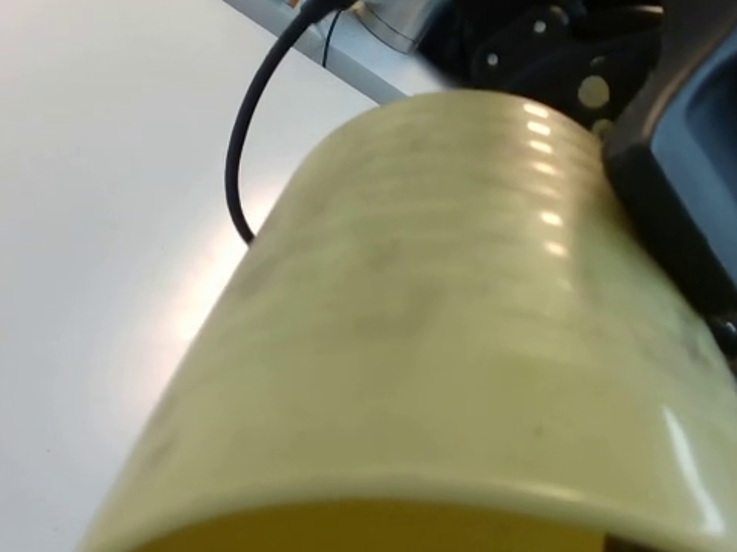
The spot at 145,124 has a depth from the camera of 26 inches.
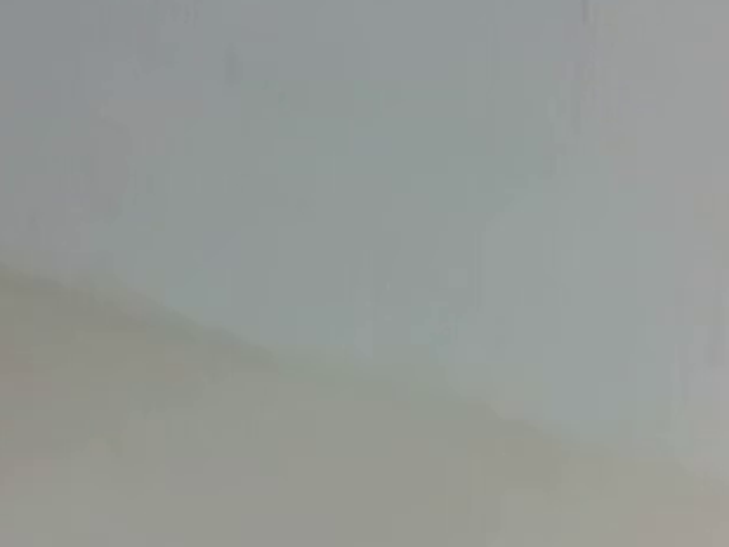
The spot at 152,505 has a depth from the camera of 19 inches.
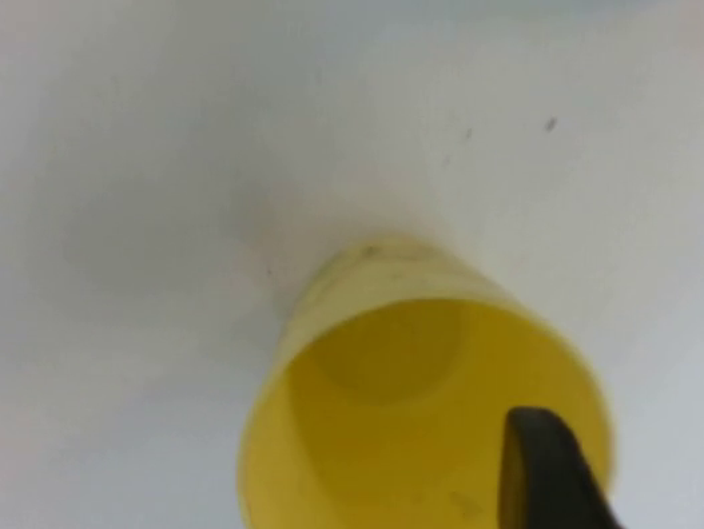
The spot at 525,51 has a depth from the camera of 9 inches.
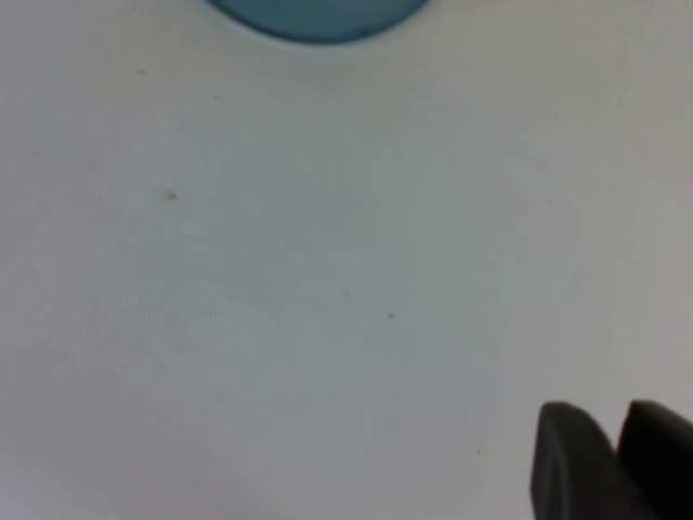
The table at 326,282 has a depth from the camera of 15 inches.
